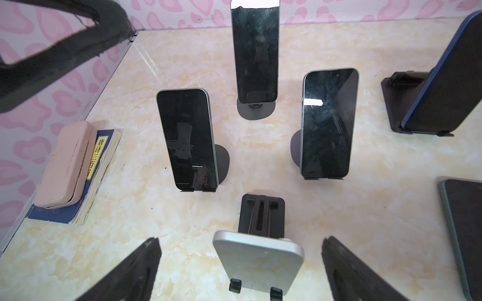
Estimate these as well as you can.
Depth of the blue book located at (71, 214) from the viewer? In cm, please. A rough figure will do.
about 30 centimetres

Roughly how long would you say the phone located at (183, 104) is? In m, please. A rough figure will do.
about 0.14 metres

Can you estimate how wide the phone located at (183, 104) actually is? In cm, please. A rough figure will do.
about 7 centimetres

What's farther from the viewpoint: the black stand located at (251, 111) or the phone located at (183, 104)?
the black stand

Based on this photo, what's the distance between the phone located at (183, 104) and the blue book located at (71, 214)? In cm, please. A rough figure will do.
about 29 centimetres

